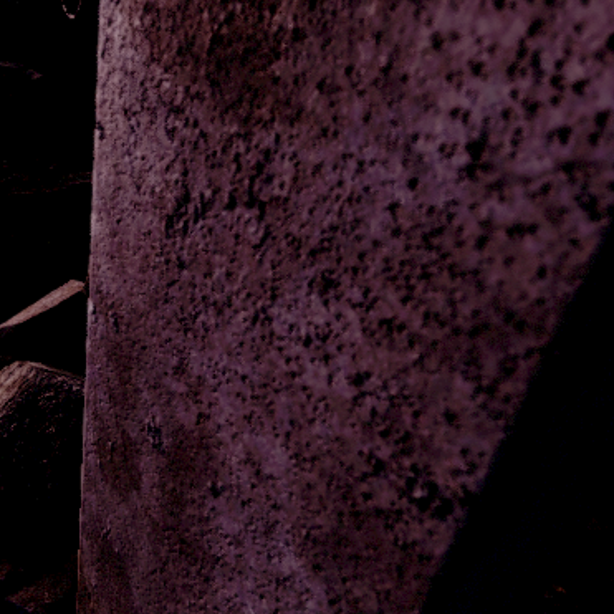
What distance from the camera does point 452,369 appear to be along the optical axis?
324 mm

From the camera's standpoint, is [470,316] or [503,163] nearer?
[503,163]

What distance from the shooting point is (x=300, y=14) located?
377 mm

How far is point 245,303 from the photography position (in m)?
0.48

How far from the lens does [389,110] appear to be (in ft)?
1.09

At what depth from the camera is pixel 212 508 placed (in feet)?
1.90

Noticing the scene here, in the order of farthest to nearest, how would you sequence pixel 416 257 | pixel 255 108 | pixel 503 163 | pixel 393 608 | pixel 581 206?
pixel 255 108, pixel 393 608, pixel 416 257, pixel 503 163, pixel 581 206

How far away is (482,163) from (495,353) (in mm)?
107

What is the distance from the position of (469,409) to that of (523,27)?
21 centimetres

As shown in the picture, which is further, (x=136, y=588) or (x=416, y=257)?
(x=136, y=588)

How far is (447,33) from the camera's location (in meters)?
0.30

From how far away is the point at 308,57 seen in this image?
1.24ft

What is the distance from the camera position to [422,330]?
1.10 ft

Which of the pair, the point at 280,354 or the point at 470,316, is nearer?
the point at 470,316

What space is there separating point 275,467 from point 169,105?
36 centimetres

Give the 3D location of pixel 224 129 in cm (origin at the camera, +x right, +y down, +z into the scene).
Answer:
(-7, -15, 46)

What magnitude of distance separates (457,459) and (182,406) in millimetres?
355

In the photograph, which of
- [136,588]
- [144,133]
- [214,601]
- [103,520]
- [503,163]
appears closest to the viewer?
[503,163]

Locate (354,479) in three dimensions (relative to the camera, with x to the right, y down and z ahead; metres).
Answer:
(0.04, 0.13, 0.40)

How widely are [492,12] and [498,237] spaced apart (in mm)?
116

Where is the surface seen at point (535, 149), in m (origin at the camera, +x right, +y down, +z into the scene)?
(0.12, -0.08, 0.27)

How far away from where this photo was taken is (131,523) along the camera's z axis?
2.52 ft

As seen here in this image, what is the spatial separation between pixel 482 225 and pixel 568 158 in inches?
2.2
